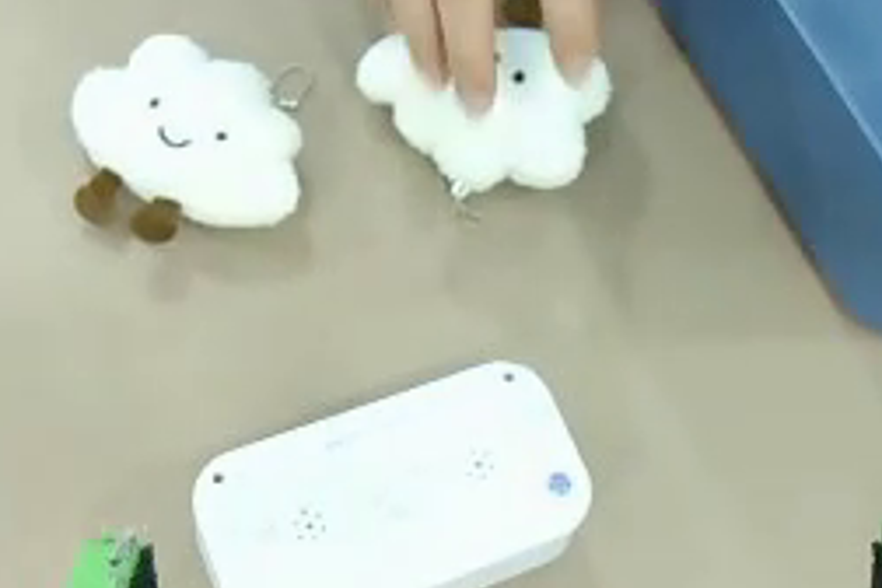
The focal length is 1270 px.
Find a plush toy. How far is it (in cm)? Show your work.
Position in the image: (183, 131)
Opposite edges: (79, 141), (300, 132)
Size in the image = √((300 - 79)² + (141 - 132)²) = 221 px
True size ≈ 9.2 cm
Distance = focal length · true size / size in the image = 1270 · 9.2 / 221 = 52.9 cm
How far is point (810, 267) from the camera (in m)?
0.562
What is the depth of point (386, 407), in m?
0.450
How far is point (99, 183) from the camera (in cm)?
49.8
